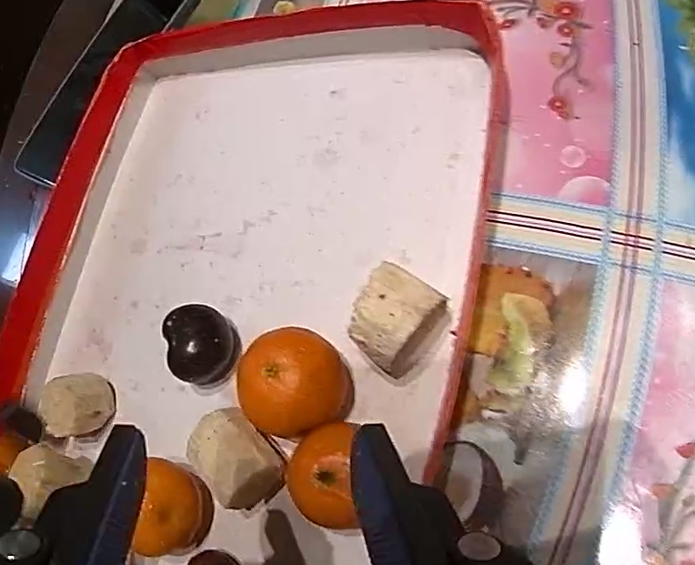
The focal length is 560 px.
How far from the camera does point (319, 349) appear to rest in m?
0.177

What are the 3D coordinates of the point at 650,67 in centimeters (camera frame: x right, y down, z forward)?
(13.1, -8.9, 19.9)

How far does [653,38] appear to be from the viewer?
7.97 inches

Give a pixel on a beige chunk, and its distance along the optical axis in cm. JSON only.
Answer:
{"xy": [238, 456], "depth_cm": 17.3}

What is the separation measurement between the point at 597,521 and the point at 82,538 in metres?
0.149

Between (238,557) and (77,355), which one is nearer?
(238,557)

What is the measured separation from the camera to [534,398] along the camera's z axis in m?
0.175

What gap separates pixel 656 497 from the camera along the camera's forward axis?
5.85 inches

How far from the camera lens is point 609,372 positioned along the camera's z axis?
16.9 cm

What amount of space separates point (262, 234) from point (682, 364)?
0.555ft

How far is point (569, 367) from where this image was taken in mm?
174

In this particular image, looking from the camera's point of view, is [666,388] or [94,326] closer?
[666,388]

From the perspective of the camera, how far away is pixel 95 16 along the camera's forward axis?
45.3cm

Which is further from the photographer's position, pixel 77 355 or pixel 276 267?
pixel 77 355

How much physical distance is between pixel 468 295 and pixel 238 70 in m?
0.179

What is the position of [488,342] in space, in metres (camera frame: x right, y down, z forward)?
(0.049, 0.020, 0.187)

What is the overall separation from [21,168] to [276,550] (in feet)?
0.958

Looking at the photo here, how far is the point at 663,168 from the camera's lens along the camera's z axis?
18.4 cm
